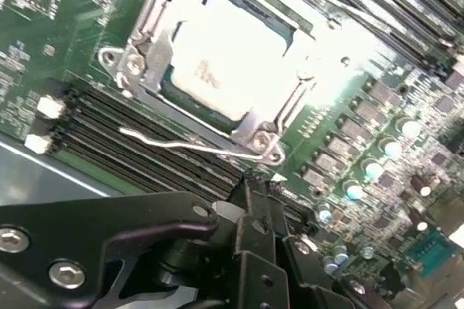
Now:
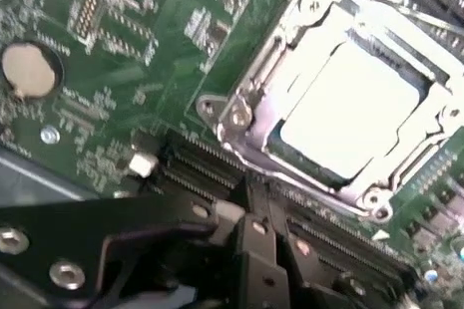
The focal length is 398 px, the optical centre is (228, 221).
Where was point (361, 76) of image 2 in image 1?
[232, 24]
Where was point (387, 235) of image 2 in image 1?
[284, 179]
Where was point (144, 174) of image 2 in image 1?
[52, 117]
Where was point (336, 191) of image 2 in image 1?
[229, 135]
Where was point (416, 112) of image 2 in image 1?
[286, 57]
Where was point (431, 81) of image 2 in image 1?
[296, 29]
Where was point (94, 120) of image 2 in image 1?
[12, 71]
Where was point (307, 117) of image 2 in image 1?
[192, 63]
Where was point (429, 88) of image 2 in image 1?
[293, 34]
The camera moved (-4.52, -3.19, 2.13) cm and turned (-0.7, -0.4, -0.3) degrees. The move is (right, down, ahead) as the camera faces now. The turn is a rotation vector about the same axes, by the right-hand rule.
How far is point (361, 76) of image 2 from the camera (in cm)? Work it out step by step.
Match in image 1: (232, 24)
Lens distortion: small
With the camera's turn undone = (232, 24) rotated by (0.7, 0.4, 0.3) degrees = (236, 18)
Shift in x = 236 - 361 = -125 px
Pixels from centre = 236 - 228 = 8 px
Depth = (focal length · move right - pixels from centre · move ahead) / shift = (398 · (-4.52) - 8 · 2.13) / (-125) = (-1798.96 - 17.04) / (-125) = -1816 / (-125) = 14.5 cm
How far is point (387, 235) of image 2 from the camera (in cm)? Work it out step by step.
Match in image 1: (284, 179)
Lens distortion: small
With the camera's turn undone = (284, 179) rotated by (0.7, 0.4, 0.3) degrees = (287, 174)
Shift in x = 287 - 387 = -100 px
Pixels from centre = 287 - 228 = 59 px
Depth = (focal length · move right - pixels from centre · move ahead) / shift = (398 · (-4.52) - 59 · 2.13) / (-100) = (-1798.96 - 125.67) / (-100) = -1924.63 / (-100) = 19.2 cm
